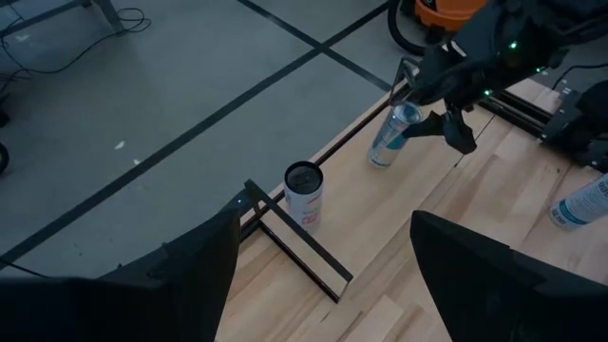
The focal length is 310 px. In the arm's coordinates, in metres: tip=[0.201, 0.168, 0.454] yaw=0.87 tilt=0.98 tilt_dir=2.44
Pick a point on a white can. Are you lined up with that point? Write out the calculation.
White can: pixel (302, 174)
Where the gripper would land if it went straight down: below the image
Error right in the image: about -0.019 m
Error up in the image: about 0.207 m
Image right, in the arm's axes = (cos(yaw), sin(yaw)) = (cos(0.87), sin(0.87)) = (0.645, 0.764)
Image up, in the arm's axes = (-sin(yaw), cos(yaw)) = (-0.764, 0.645)
Move = error right * image right + error up * image up = -0.019 * (0.645, 0.764) + 0.207 * (-0.764, 0.645) = (-0.170, 0.119) m
Target = tip + move = (0.201, 0.168) + (-0.170, 0.119) = (0.031, 0.287) m
Length of the move = sqrt((-0.170)^2 + 0.119^2) = 0.208 m
Lined up (within 0.02 m)? 0.208 >= 0.02, so no
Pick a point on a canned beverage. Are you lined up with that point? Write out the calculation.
Canned beverage: pixel (404, 117)
Where the gripper would land if it went straight down: below the image
Error right in the image: about 0.147 m
Error up in the image: about 0.320 m
Image right, in the arm's axes = (cos(yaw), sin(yaw)) = (cos(0.87), sin(0.87)) = (0.645, 0.764)
Image up, in the arm's axes = (-sin(yaw), cos(yaw)) = (-0.764, 0.645)
Move = error right * image right + error up * image up = 0.147 * (0.645, 0.764) + 0.320 * (-0.764, 0.645) = (-0.150, 0.319) m
Target = tip + move = (0.201, 0.168) + (-0.150, 0.319) = (0.051, 0.487) m
Length of the move = sqrt((-0.150)^2 + 0.319^2) = 0.353 m
Lined up (within 0.02 m)? 0.353 >= 0.02, so no
